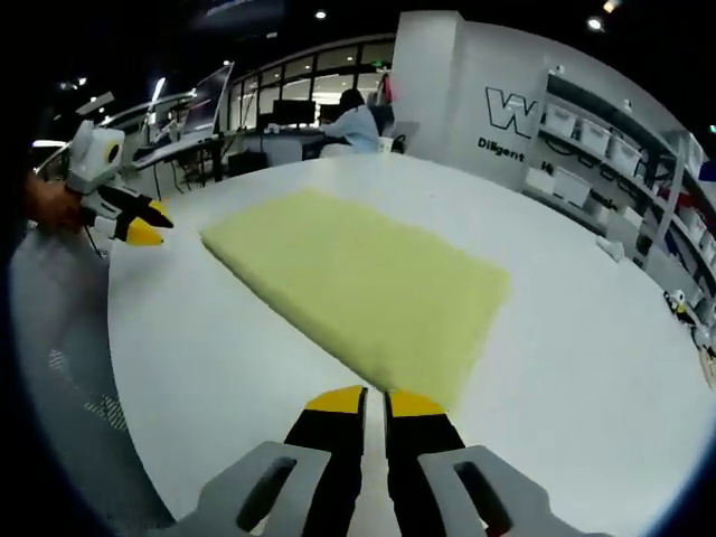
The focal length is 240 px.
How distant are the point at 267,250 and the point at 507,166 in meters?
2.618

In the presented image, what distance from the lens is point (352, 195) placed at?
447 millimetres

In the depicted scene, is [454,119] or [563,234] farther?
[454,119]

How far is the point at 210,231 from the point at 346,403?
0.328 meters

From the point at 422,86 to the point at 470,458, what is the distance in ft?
9.204

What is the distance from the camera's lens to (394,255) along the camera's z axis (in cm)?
27.8

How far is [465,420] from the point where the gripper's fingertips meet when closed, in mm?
67

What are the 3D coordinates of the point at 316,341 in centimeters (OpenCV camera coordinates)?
(-4.3, 4.8, 17.6)

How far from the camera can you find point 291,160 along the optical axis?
2.002 metres

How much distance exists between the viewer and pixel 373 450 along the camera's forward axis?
11.4cm

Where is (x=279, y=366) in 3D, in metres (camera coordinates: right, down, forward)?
(-0.066, 0.062, 0.153)

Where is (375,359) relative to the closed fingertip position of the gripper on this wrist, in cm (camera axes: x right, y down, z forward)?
(-0.8, 0.3, 3.9)

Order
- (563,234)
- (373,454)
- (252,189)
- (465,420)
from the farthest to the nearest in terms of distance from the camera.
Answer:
(563,234) → (252,189) → (465,420) → (373,454)

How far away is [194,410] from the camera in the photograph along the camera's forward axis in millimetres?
109

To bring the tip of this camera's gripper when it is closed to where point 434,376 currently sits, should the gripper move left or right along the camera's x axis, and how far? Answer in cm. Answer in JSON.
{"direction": "right", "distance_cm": 3.5}

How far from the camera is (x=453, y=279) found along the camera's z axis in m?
0.254

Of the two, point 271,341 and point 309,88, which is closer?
point 271,341

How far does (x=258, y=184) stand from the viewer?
484mm

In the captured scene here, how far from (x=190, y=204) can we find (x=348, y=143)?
1.864 metres

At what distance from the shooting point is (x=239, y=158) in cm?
204.9

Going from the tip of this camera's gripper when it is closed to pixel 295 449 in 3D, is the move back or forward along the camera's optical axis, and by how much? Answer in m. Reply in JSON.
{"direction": "back", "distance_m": 0.069}

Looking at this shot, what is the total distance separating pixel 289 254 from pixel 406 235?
15.9cm

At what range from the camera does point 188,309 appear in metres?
0.176

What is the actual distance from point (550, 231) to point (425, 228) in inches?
16.88

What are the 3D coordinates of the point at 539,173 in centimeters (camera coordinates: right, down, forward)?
(138.8, -87.2, 144.5)

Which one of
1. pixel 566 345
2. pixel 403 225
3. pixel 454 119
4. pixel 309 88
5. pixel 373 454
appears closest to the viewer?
pixel 373 454

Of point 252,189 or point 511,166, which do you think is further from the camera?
point 511,166
